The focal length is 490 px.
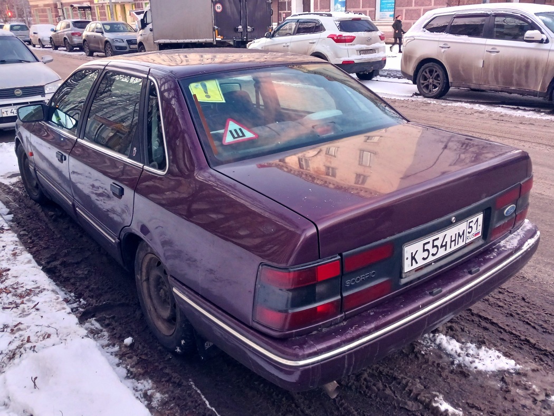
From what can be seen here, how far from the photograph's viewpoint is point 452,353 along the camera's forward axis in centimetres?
280

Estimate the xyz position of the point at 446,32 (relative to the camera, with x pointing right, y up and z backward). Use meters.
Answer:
(3.52, 3.64, -10.25)

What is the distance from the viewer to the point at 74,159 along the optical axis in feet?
12.0

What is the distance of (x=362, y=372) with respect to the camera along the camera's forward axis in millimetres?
2725

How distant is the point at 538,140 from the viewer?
6.95 meters

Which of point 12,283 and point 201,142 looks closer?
point 201,142

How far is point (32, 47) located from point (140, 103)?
38.4 metres

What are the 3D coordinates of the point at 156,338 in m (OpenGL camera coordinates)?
(-0.75, -0.81, -3.06)

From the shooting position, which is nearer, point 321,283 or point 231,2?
point 321,283

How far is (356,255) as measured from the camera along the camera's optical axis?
2.01 meters

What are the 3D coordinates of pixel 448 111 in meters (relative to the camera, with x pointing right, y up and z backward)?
(3.15, 1.77, -9.09)

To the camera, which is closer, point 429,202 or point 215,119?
point 429,202

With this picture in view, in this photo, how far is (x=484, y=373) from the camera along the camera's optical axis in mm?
2646

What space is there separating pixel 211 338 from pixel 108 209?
1.33 meters

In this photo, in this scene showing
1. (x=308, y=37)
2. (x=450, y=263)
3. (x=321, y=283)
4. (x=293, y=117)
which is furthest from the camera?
(x=308, y=37)

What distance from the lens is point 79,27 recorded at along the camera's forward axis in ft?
92.5

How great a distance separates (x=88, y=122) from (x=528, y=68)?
26.8 ft

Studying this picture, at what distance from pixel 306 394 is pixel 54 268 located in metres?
2.46

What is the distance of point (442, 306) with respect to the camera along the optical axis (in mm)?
2277

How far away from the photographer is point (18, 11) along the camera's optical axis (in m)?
54.5

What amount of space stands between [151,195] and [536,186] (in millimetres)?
4259

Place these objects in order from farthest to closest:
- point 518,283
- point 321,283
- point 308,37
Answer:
point 308,37
point 518,283
point 321,283

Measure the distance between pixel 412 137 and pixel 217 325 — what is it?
1584mm
